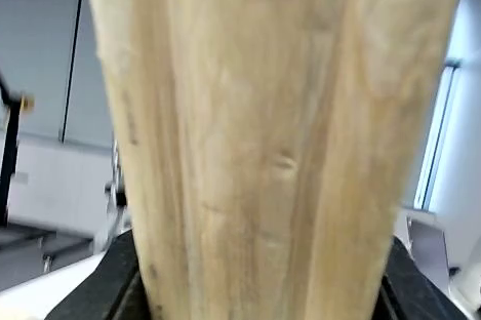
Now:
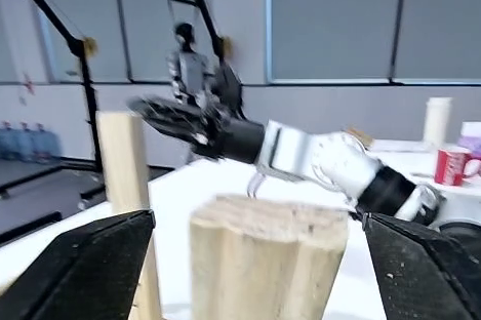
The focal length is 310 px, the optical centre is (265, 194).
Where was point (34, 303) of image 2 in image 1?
on the gripper
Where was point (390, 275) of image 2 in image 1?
on the gripper
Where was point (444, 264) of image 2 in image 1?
on the gripper
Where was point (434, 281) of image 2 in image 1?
on the gripper
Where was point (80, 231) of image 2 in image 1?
on the gripper
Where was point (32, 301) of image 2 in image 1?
on the gripper
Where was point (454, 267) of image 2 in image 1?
on the gripper
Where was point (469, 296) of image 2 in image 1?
on the gripper
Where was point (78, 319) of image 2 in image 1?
on the gripper
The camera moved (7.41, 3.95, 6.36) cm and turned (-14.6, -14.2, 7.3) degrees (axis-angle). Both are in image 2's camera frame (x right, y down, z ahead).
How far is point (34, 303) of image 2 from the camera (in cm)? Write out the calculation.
Match in image 1: it moves with the camera, so can't triangulate
Depth by eye ≈ 5.2 cm
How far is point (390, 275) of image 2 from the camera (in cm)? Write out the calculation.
Match in image 1: it moves with the camera, so can't triangulate
Depth by eye ≈ 8.1 cm
